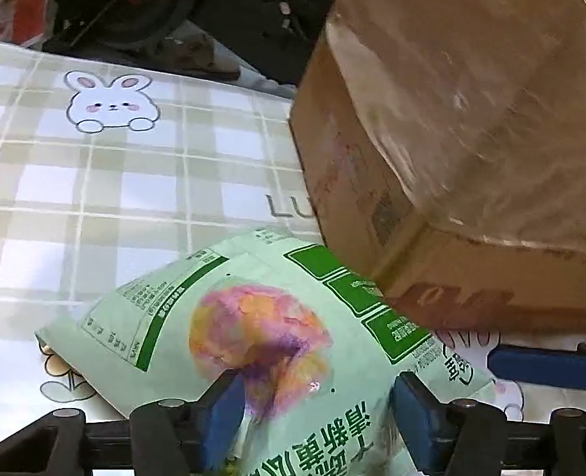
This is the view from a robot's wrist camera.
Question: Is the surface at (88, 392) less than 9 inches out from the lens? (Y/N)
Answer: Y.

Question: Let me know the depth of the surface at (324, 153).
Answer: About 306 millimeters.

